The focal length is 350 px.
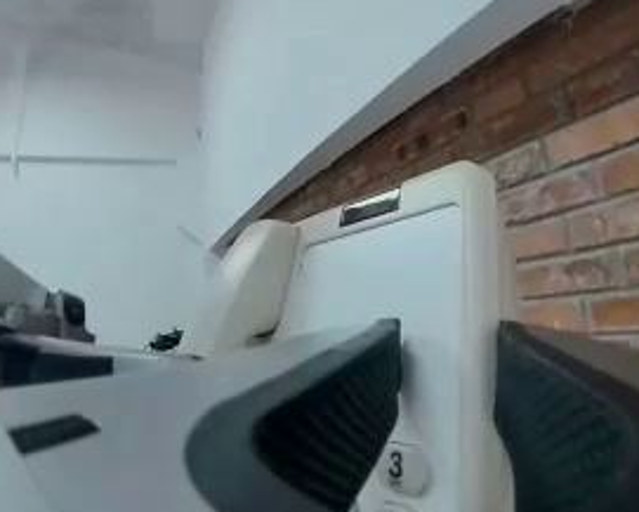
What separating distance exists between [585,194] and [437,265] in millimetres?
405

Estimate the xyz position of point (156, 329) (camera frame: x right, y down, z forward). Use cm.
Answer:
(-120.1, 56.1, 279.8)

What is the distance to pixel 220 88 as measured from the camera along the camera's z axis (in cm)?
204.7

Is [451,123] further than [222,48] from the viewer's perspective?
No

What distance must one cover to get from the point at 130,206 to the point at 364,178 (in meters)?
2.48

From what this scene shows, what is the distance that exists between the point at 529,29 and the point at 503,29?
0.08m

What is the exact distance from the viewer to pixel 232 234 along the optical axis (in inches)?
87.16

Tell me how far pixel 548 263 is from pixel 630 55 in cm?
31.4

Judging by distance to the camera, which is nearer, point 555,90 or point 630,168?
point 630,168

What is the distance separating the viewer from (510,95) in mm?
453

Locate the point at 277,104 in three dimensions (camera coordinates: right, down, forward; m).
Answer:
(-0.148, -0.447, 1.057)

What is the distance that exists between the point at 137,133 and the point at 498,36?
10.154 feet

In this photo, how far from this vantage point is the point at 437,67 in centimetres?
46.7

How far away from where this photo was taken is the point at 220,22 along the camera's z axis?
2.15 m

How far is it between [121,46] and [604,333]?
3.78m

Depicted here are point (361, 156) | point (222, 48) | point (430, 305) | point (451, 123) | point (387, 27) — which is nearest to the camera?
point (430, 305)

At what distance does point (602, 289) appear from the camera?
0.38m

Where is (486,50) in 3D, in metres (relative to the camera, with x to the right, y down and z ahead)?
(0.232, -0.294, 0.418)

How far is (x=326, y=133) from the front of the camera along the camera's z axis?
749 millimetres

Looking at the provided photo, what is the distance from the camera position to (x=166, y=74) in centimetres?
294.3

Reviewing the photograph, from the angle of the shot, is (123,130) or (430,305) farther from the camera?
(123,130)

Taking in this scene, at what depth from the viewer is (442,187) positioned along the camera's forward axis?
4.63 inches

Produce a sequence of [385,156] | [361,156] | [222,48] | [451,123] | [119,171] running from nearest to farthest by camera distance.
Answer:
1. [451,123]
2. [385,156]
3. [361,156]
4. [222,48]
5. [119,171]
